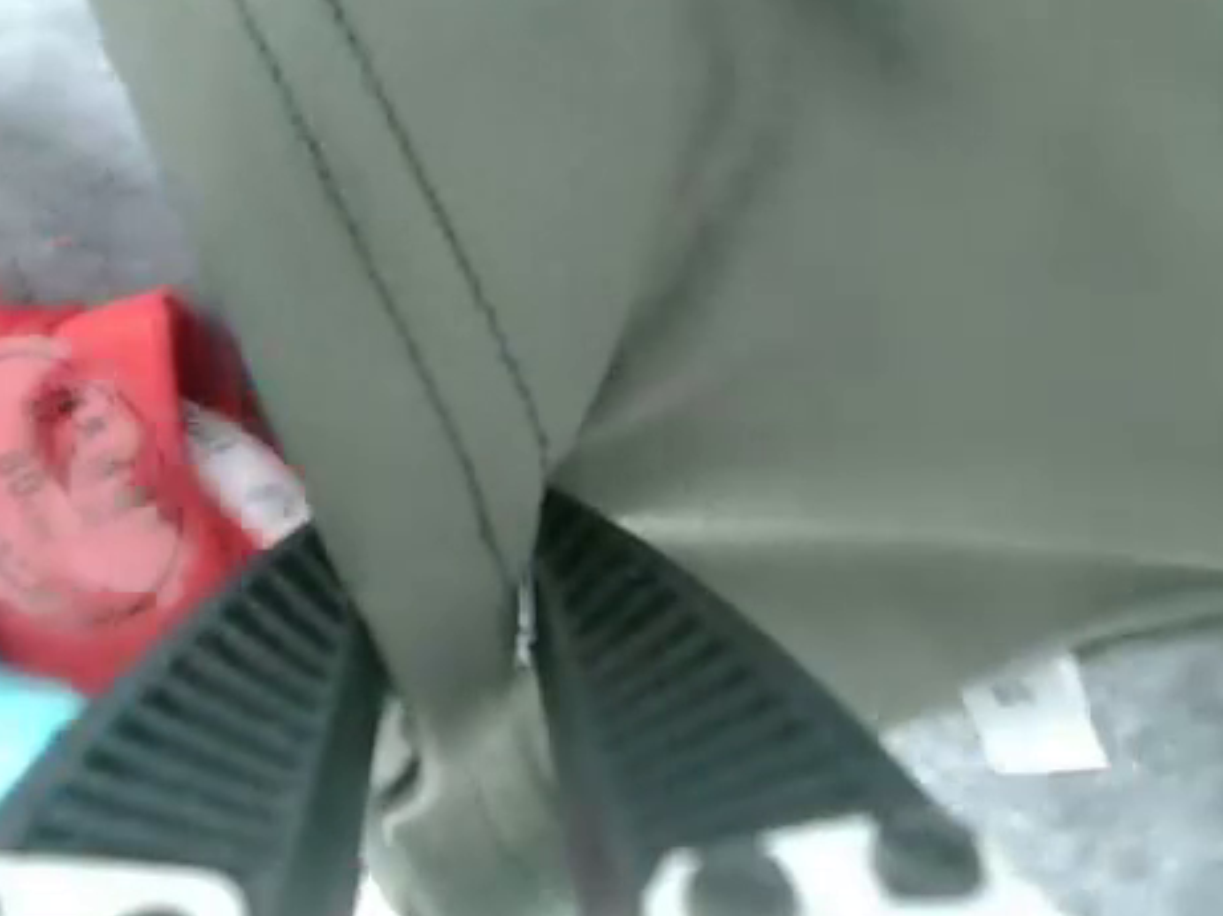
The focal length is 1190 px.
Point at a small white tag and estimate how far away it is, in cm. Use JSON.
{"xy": [1030, 712], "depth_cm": 18.2}
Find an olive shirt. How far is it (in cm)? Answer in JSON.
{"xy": [789, 107], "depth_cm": 16.4}
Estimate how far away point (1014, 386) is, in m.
0.171
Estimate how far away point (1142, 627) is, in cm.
18.0
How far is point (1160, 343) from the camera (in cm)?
16.9
